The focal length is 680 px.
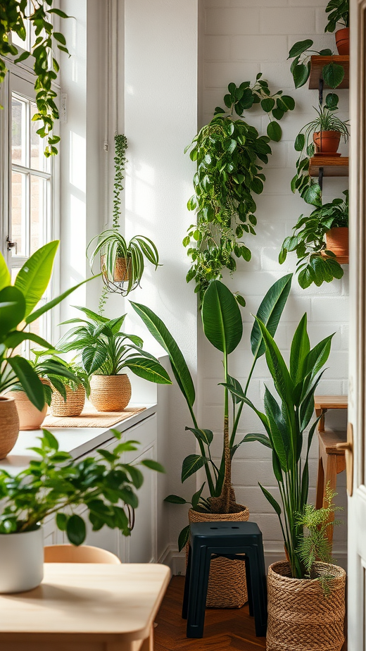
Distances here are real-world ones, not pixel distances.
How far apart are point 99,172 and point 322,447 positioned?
5.93 ft

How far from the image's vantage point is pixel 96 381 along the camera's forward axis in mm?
2950

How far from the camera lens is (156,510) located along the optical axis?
3.23m

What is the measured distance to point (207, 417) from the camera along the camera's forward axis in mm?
3649

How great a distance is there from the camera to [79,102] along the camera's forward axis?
3.39 metres

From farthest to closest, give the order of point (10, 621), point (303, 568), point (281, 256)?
point (281, 256) > point (303, 568) > point (10, 621)

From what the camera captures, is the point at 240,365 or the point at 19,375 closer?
the point at 19,375

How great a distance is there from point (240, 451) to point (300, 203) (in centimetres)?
135

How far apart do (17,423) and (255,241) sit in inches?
78.7

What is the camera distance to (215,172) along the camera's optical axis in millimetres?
3358

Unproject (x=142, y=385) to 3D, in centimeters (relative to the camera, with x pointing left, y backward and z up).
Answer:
(19, -322, -28)

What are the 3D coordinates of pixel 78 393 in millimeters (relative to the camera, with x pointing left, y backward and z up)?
(433, -2814, -281)

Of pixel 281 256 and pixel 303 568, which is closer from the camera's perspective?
pixel 303 568

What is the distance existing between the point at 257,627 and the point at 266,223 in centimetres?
196

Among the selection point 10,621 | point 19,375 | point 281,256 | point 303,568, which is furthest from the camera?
point 281,256

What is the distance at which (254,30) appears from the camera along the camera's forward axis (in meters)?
3.60

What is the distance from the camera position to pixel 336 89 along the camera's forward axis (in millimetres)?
3513

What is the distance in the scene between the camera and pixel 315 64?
10.7 feet

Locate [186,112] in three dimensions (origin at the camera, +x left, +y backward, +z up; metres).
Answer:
(-0.02, -3.46, 1.07)

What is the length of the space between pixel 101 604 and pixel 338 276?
2.43 m

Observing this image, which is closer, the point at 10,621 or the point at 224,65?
the point at 10,621

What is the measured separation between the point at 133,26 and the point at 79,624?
3.11m

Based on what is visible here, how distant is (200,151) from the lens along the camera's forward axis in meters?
3.36
